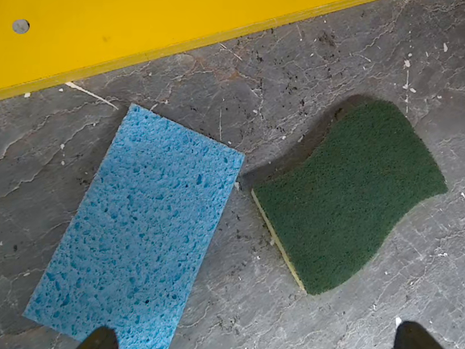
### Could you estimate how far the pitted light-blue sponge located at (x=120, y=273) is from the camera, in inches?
8.2 inches

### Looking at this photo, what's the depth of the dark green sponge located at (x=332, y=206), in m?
0.226 metres

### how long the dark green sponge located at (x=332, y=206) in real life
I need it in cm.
11.1 centimetres

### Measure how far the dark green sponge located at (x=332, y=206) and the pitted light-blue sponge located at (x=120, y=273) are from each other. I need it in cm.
12.4 centimetres

